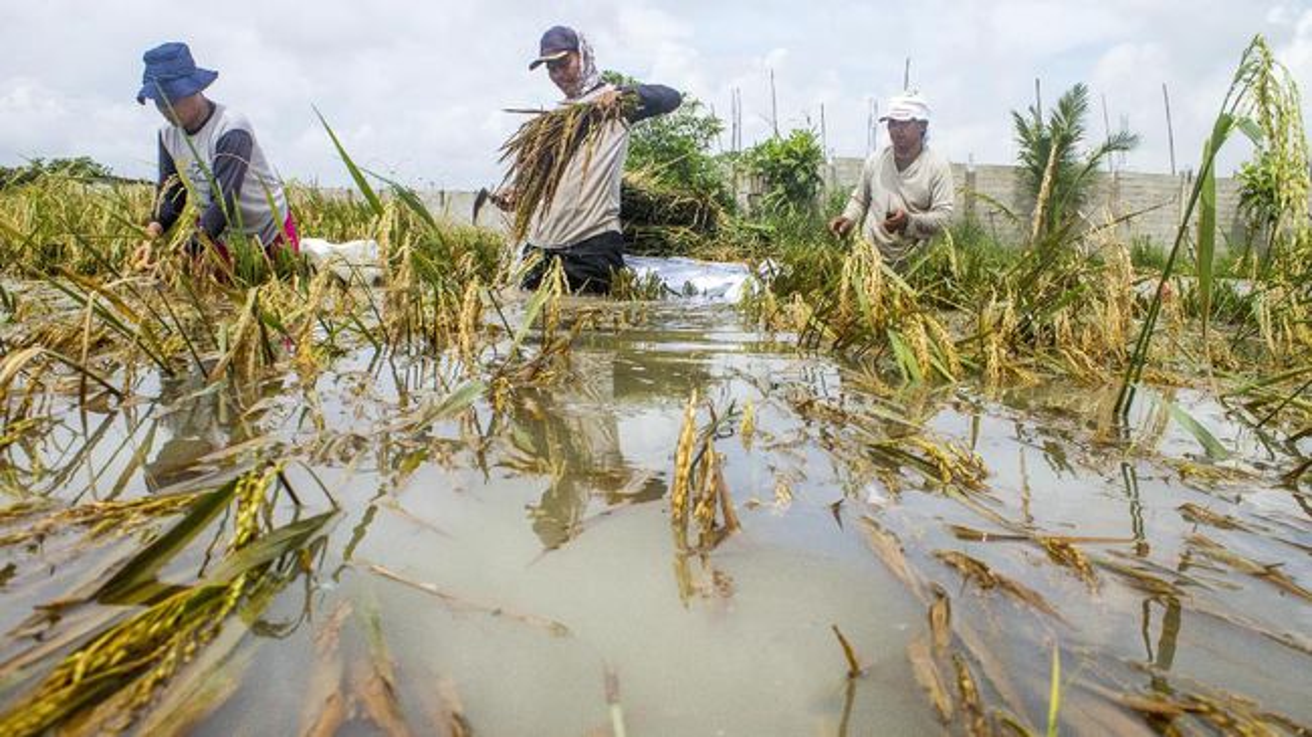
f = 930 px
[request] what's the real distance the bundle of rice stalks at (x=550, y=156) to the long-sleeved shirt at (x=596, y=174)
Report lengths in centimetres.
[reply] 33
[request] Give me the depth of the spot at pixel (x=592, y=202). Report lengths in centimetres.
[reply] 382
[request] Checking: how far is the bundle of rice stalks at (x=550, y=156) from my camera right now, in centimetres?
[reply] 347
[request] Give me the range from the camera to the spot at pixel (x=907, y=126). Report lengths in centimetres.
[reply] 394
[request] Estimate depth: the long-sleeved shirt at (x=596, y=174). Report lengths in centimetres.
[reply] 376
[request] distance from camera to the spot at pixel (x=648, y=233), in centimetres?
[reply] 553
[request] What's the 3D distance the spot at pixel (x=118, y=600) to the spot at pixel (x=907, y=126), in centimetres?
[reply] 354
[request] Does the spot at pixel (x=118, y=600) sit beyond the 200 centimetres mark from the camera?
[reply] no
